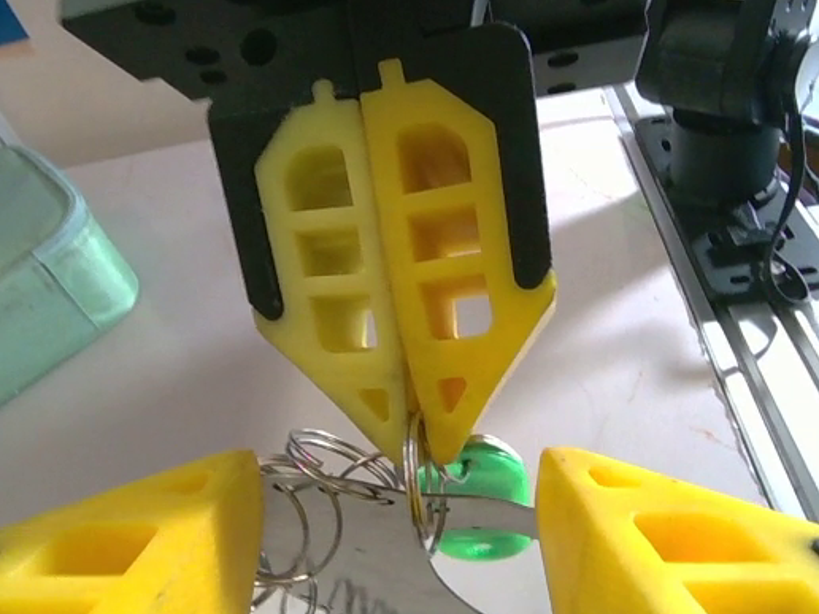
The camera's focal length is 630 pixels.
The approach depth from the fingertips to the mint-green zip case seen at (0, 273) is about 298 mm.
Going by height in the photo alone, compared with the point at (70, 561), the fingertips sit higher.
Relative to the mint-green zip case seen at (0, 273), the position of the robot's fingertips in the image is lower.
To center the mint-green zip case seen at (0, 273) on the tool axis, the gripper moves 265 mm left and 123 mm down.
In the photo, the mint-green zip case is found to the left of the gripper.
